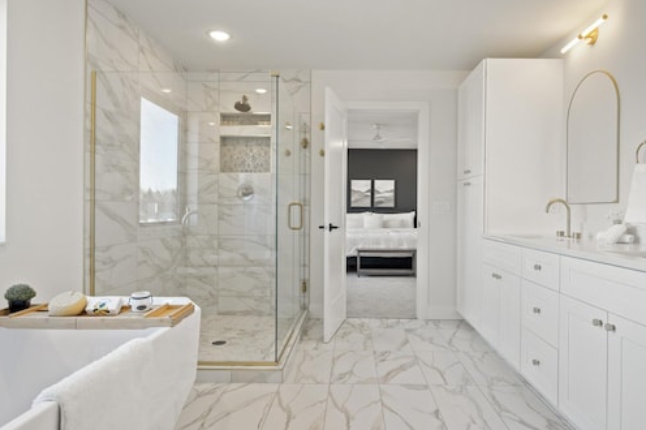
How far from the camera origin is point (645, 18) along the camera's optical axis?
2.16 metres

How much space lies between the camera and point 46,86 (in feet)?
7.37

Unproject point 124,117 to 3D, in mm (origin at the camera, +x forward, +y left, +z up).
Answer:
(2963, 1363, 670)

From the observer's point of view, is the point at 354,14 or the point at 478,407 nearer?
the point at 478,407

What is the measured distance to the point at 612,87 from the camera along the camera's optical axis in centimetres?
245

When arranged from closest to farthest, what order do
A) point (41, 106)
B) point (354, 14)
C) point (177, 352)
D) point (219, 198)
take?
point (177, 352), point (41, 106), point (354, 14), point (219, 198)

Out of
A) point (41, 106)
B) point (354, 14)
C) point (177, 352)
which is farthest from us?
point (354, 14)

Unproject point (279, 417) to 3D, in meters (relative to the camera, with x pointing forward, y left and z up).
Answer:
(2.17, 0.22, -1.04)

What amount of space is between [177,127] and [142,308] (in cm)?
202

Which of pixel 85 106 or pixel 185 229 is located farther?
pixel 185 229

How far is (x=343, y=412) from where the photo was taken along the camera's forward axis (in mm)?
2205

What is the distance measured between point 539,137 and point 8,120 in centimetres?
324

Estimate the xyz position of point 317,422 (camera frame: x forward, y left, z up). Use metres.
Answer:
(2.10, 0.03, -1.04)

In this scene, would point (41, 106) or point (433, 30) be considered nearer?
point (41, 106)

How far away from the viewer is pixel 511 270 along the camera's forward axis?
2.56 meters

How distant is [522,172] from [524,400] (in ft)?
5.24

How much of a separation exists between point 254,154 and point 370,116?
9.33 ft

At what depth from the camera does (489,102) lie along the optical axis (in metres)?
3.05

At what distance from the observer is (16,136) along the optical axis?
6.75ft

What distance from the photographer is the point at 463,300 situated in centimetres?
364

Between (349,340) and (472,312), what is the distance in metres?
1.03

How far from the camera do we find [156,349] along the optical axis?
1.55 metres

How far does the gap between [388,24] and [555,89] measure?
1.35 meters
